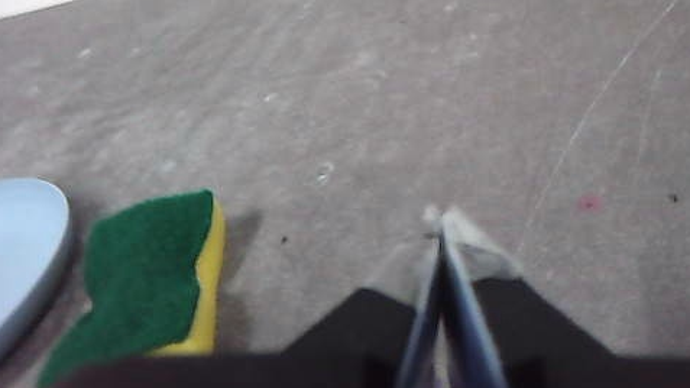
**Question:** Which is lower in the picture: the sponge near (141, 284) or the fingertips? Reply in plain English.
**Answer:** The sponge near (141, 284) is lower in the picture.

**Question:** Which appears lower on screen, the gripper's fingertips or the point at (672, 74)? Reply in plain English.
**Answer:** The gripper's fingertips are lower in the picture.

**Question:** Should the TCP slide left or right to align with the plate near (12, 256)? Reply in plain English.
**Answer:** With respect to the fingers, the plate near (12, 256) is located on the left.

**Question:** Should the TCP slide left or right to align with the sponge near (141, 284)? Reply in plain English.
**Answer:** With respect to the fingers, the sponge near (141, 284) is located on the left.

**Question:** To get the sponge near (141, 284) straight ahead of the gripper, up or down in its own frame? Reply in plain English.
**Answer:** In the gripper frame, pointing straight at the sponge near (141, 284) requires the gripper to move down.

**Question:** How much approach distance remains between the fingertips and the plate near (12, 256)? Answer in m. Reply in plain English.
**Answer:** The along-axis distance from the fingertips to the plate near (12, 256) works out to 0.215m.

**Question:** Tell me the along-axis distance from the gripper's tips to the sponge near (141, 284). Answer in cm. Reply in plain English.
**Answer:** Depth-wise, along the approach, the sponge near (141, 284) lies in front of the fingers by 12.9cm.

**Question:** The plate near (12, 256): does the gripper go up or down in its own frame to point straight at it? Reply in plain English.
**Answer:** In the tool frame, pointing straight at the plate near (12, 256) requires the gripper to move down.

